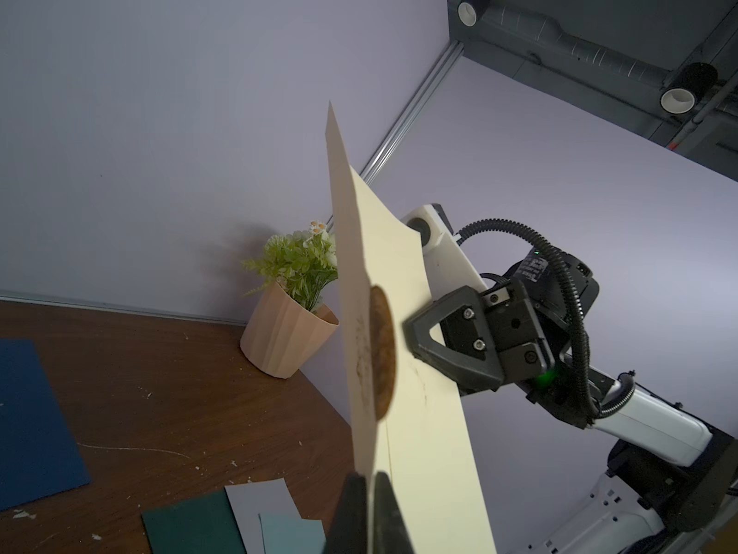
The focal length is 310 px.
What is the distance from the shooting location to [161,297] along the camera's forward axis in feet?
2.04

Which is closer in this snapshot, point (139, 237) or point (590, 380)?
point (590, 380)

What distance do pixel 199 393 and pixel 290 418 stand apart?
185mm

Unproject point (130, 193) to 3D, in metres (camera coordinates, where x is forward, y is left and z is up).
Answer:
(0.491, 0.377, 0.121)

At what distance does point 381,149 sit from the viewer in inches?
35.75

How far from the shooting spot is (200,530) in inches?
12.75

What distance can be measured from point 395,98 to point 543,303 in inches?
31.14

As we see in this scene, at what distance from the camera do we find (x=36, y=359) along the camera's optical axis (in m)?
0.37

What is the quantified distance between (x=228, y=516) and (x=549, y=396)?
1.269ft

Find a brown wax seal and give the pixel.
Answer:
(382, 352)

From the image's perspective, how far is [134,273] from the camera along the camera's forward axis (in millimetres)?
558

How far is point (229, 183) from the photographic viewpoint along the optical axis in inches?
24.10

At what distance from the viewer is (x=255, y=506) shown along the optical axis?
392 mm

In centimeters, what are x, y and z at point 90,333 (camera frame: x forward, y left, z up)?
(45.7, 42.4, -8.1)

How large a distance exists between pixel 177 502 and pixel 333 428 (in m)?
0.38

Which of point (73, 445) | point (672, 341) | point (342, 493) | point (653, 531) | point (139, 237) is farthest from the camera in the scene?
point (672, 341)

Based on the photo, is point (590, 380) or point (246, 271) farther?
point (246, 271)

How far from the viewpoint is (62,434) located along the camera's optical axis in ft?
1.04
